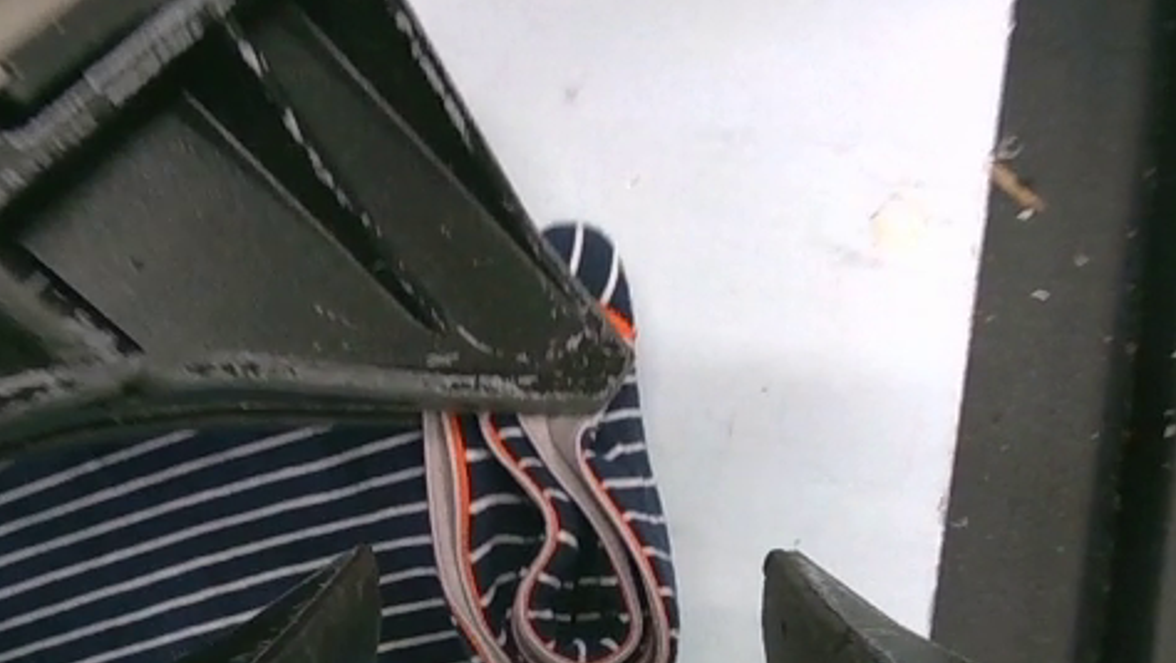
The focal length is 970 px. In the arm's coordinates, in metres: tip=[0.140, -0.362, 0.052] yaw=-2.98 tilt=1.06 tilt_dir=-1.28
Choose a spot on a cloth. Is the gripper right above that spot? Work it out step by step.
Cloth: pixel (38, 582)
Where the gripper would land: (590, 584)
Error right in the image ~ -0.120 m
Error up in the image ~ 0.001 m
Image right, in the arm's axes = (cos(yaw), sin(yaw)) = (cos(-2.98), sin(-2.98)) = (-0.987, -0.161)
Image up, in the arm's axes = (-sin(yaw), cos(yaw)) = (0.161, -0.987)
Move = error right * image right + error up * image up = -0.120 * (-0.987, -0.161) + 0.001 * (0.161, -0.987) = (0.119, 0.018) m
Goal = tip + move = (0.140, -0.362) + (0.119, 0.018) = (0.259, -0.344) m
Distance to move = sqrt(0.119**2 + 0.018**2) = 0.120 m
Lined up (within 0.02 m)? 0.120 >= 0.02, so no
